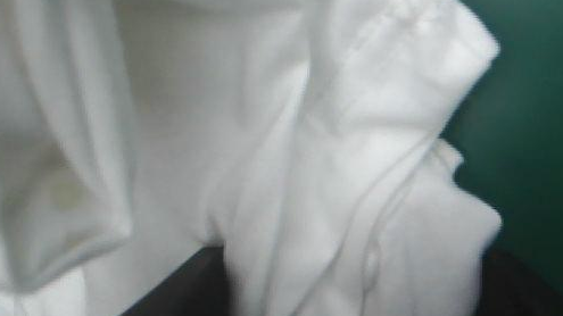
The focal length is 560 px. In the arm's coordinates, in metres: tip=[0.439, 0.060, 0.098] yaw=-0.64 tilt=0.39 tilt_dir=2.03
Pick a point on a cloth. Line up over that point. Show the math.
Cloth: pixel (234, 72)
Where the gripper would land: (355, 289)
Gap right in the image: about -0.028 m
Gap up in the image: about 0.045 m
Image right, in the arm's axes = (cos(yaw), sin(yaw)) = (cos(-0.64), sin(-0.64)) = (0.802, -0.597)
Image up, in the arm's axes = (-sin(yaw), cos(yaw)) = (0.597, 0.802)
Move = gap right * image right + gap up * image up = -0.028 * (0.802, -0.597) + 0.045 * (0.597, 0.802) = (0.004, 0.053) m
New position = tip + move = (0.439, 0.060) + (0.004, 0.053) = (0.443, 0.113) m
Distance to move = sqrt(0.004^2 + 0.053^2) = 0.053 m
Lined up to begin with (within 0.02 m)? 0.053 >= 0.02, so no
